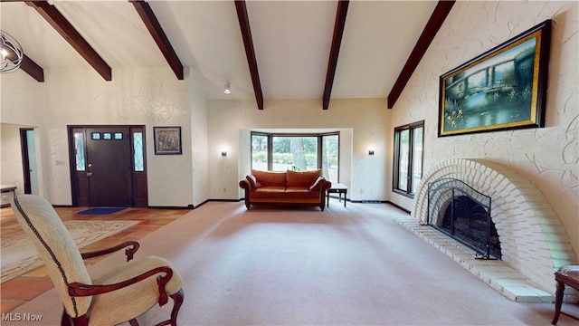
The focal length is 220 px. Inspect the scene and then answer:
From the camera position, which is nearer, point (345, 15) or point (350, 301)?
point (350, 301)

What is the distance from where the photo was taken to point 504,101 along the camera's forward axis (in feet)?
8.98

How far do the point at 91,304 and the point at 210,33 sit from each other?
176 inches

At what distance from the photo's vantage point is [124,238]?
359 centimetres

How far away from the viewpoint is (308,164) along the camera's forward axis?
7293 mm

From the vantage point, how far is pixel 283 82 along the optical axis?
5445 millimetres

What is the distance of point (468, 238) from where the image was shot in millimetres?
3188

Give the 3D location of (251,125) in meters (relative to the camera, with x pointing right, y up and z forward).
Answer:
(-1.08, 1.06, 6.18)

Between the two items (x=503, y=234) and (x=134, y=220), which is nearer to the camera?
(x=503, y=234)

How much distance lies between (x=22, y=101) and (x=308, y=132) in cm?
701

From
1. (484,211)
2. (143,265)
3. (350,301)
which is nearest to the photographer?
(143,265)

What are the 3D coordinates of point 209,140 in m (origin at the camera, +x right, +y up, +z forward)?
(-2.30, 0.64, 6.28)

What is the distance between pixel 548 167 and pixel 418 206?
2056mm

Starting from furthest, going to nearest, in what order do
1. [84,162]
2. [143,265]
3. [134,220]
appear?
[84,162] → [134,220] → [143,265]

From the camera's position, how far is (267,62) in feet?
15.9

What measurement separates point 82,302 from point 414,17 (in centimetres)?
551

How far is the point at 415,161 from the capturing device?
16.6 ft

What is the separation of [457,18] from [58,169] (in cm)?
906

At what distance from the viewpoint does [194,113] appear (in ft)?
17.9

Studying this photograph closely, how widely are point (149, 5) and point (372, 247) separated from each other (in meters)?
5.42

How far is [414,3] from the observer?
145 inches

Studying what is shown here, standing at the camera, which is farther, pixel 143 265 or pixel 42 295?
pixel 42 295

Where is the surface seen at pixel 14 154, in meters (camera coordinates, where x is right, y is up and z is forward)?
(-7.21, 0.23, 5.75)
